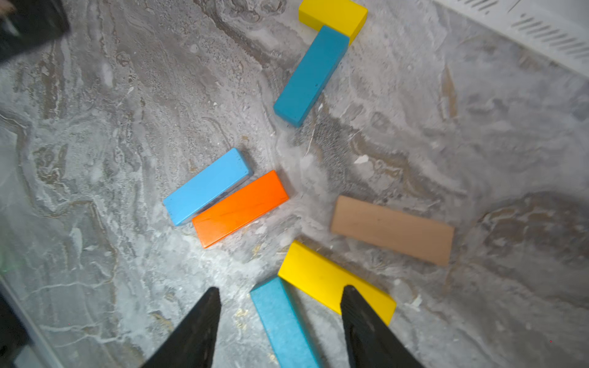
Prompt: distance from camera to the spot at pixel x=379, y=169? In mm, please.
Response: 188 mm.

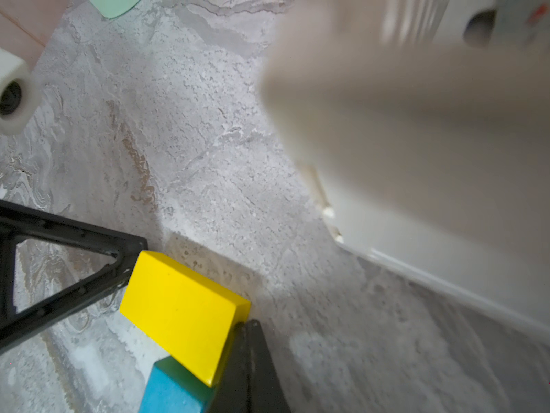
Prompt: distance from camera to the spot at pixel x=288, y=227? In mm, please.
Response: 107 mm.

